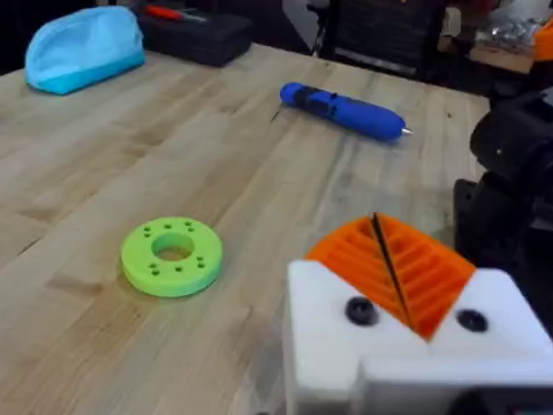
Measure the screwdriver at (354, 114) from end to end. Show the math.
Physical size: about 20.9 cm
Opposite edges: (280, 90), (406, 132)
Size in pixels = sqrt((406 - 280)^2 + (132 - 90)^2) = 133 px
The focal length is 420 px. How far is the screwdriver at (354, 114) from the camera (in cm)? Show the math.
Depth = focal length * physical size / size in pixels = 420 * 20.9 / 133 = 66.0 cm
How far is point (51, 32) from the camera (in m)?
0.593
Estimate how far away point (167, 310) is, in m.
0.344
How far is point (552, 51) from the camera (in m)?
0.230
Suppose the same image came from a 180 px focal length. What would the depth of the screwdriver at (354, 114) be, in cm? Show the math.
Depth = focal length * physical size / size in pixels = 180 * 20.9 / 133 = 28.3 cm
